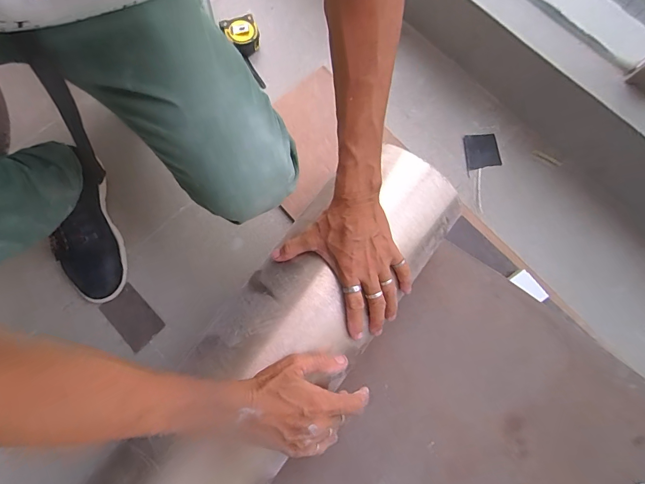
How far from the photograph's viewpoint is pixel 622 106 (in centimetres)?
61.6

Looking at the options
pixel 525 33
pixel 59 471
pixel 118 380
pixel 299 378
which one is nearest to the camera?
pixel 118 380

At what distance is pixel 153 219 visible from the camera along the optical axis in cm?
60.5

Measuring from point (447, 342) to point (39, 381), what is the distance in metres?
0.536

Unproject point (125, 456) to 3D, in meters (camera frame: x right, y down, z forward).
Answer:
(-0.229, 0.248, 0.395)

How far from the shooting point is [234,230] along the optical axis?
0.617 meters

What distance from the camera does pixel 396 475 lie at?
53.2 centimetres

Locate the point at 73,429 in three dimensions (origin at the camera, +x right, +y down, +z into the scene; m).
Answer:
(-0.160, 0.121, 0.216)

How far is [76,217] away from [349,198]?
17.60 inches

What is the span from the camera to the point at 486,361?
0.589 metres

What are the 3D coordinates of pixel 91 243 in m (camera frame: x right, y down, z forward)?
(-0.378, 0.002, 0.550)

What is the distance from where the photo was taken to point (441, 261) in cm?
61.7

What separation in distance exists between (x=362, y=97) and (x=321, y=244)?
0.548ft

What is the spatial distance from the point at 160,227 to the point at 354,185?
37.8 cm

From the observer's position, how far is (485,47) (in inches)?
26.88

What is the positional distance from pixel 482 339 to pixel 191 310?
0.463 meters

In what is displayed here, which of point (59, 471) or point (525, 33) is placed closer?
point (59, 471)

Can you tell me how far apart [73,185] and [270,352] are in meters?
0.367

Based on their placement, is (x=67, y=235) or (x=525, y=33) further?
(x=525, y=33)

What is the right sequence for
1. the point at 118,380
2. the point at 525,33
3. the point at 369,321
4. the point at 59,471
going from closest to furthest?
the point at 118,380
the point at 369,321
the point at 59,471
the point at 525,33

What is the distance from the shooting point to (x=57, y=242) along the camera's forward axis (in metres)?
0.545

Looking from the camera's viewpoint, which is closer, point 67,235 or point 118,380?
point 118,380

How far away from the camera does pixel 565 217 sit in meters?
0.726
